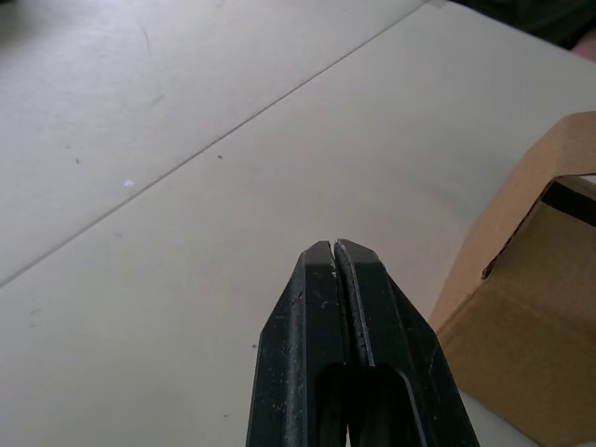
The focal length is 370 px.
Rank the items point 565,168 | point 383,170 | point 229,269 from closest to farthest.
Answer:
point 565,168 → point 229,269 → point 383,170

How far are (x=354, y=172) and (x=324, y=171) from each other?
2.1 cm

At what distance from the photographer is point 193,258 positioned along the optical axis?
186 mm

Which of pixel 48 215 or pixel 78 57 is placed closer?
pixel 48 215

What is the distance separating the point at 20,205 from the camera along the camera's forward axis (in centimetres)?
18.8

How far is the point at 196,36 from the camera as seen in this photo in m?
0.332

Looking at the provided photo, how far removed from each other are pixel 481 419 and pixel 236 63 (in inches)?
11.94

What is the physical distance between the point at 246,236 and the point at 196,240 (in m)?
0.027

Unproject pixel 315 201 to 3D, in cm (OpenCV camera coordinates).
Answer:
(1.0, -1.1, 22.8)

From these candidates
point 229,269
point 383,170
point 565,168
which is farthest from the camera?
point 383,170

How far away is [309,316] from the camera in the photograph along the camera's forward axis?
0.207 ft

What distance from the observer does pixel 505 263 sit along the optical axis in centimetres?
12.7

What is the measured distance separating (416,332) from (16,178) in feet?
0.743

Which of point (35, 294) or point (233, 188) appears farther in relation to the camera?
point (233, 188)

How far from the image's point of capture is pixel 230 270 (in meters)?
0.185

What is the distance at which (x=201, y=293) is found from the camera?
0.173 meters

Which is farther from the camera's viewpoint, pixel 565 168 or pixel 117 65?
pixel 117 65

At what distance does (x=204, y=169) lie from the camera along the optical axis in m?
0.229

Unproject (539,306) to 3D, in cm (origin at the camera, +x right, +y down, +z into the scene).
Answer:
(7.9, 2.9, 11.9)

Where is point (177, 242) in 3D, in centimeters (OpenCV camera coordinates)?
(-6.4, 1.2, 19.1)

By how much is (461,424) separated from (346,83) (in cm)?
31.1

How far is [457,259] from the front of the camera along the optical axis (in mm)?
208

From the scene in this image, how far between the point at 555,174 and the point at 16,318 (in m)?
0.214
